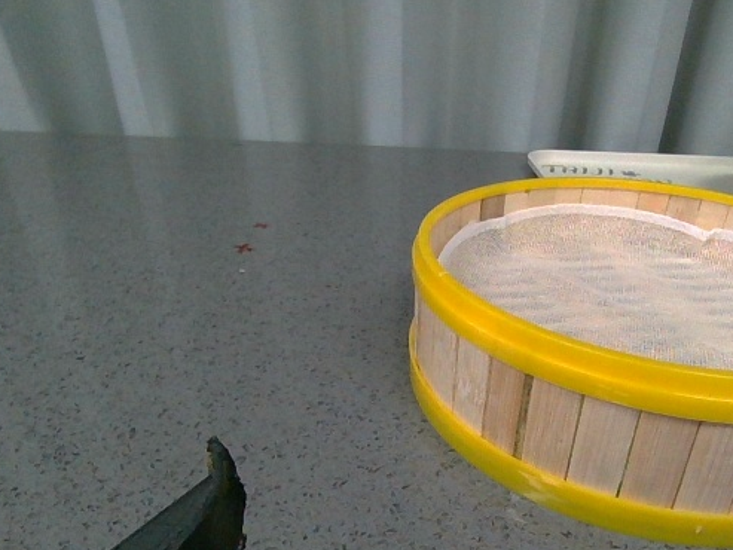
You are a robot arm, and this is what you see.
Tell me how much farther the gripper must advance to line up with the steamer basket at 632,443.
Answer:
7.1 cm
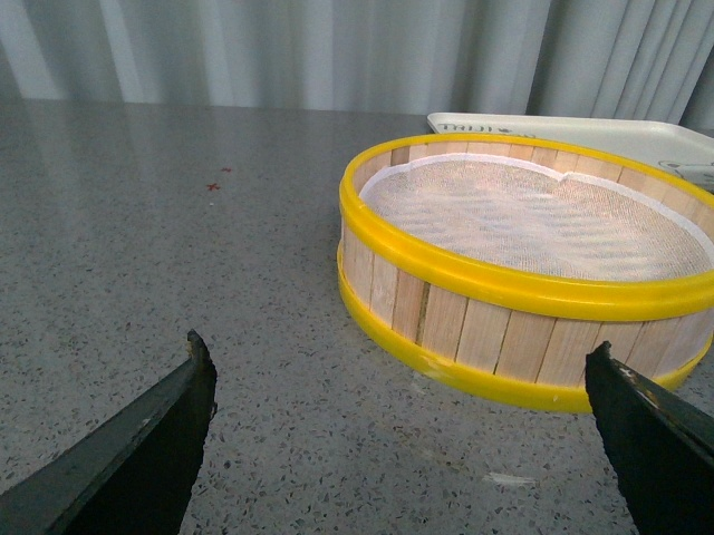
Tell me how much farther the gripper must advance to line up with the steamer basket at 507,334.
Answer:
7.0 cm
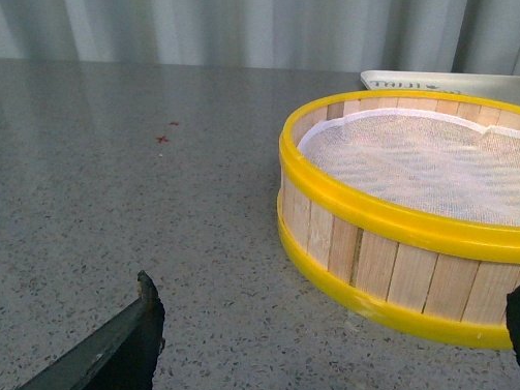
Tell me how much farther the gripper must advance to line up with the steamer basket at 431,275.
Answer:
7.0 cm
